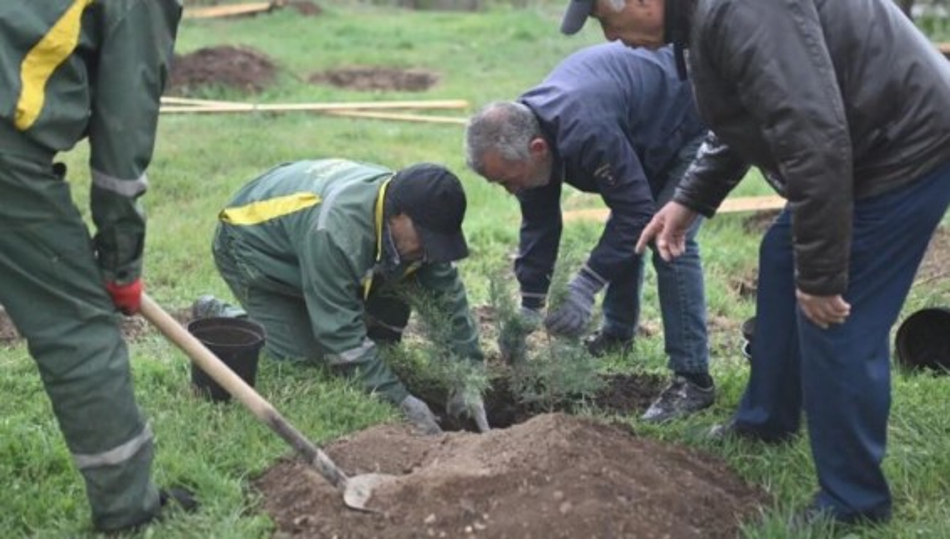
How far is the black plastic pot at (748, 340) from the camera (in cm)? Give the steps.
Opposite edges: (750, 317), (747, 359)
Physical size ≈ 20.1 cm
Apparent size = √((750 − 747)² + (359 − 317)²) = 42 px
Focal length ≈ 1190 px
Distance from the camera = focal length × physical size ÷ apparent size = 1190 × 20.1 ÷ 42 = 569.5 cm
